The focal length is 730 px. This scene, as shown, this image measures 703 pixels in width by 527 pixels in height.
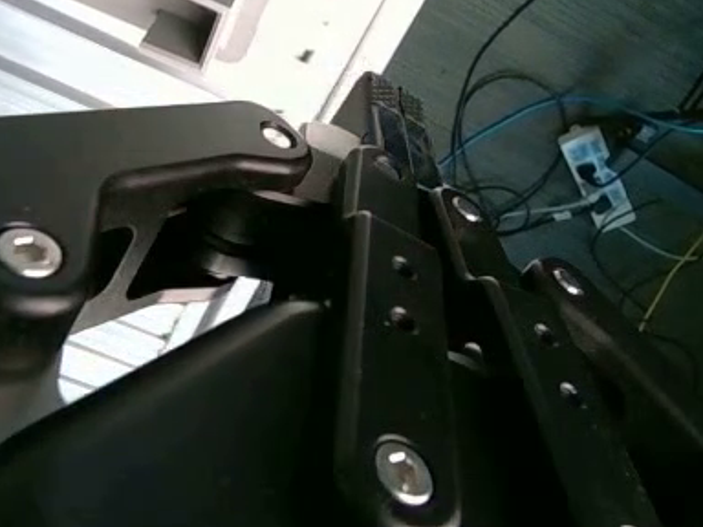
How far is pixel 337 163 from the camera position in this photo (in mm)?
131

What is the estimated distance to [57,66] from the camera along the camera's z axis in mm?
378

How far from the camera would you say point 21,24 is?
363mm

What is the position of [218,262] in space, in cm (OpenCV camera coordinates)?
(-2.1, 0.0, 11.3)

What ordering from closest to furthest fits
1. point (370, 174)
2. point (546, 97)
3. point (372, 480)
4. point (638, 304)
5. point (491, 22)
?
1. point (372, 480)
2. point (370, 174)
3. point (491, 22)
4. point (546, 97)
5. point (638, 304)

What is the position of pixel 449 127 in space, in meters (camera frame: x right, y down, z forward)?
(0.182, -0.254, 1.336)

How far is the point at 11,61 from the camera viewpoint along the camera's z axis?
376mm

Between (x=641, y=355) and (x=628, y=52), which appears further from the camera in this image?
(x=628, y=52)

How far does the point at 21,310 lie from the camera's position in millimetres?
69

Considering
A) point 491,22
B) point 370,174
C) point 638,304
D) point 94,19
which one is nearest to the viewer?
point 370,174

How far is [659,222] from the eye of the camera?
1424 millimetres

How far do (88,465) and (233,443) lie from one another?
14mm

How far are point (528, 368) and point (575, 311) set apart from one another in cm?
3.1

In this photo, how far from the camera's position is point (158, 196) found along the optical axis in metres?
0.097

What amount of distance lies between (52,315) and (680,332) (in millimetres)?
1724

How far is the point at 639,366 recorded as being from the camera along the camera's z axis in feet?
0.369

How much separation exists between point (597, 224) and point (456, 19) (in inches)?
19.68

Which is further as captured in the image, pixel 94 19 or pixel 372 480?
pixel 94 19

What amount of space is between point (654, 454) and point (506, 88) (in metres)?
1.243

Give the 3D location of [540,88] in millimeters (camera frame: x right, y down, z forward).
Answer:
(338, -312, 1277)

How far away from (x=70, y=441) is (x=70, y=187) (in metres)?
0.034

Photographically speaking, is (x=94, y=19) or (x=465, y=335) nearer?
(x=465, y=335)

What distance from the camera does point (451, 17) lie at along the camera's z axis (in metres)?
1.201
